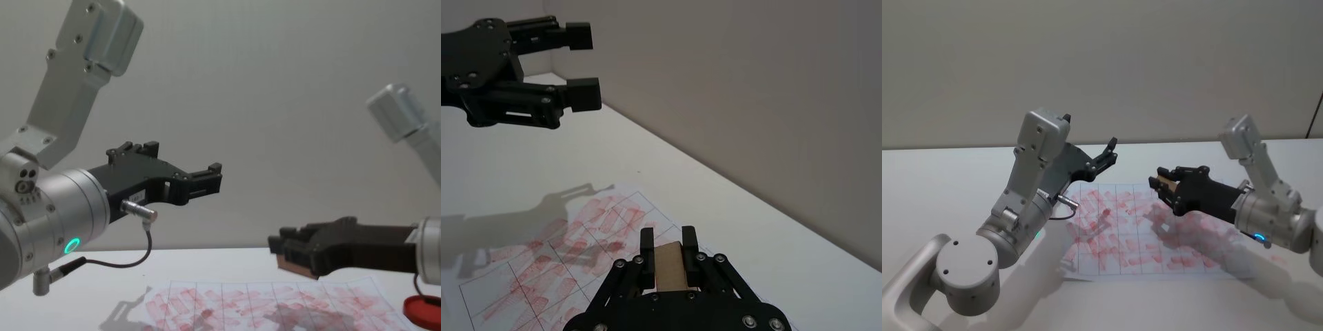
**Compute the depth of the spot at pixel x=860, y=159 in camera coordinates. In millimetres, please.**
252 mm

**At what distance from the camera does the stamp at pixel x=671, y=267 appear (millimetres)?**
148 mm

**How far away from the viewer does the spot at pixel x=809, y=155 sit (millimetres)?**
286 mm

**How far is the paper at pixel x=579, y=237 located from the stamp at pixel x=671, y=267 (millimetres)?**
174 mm

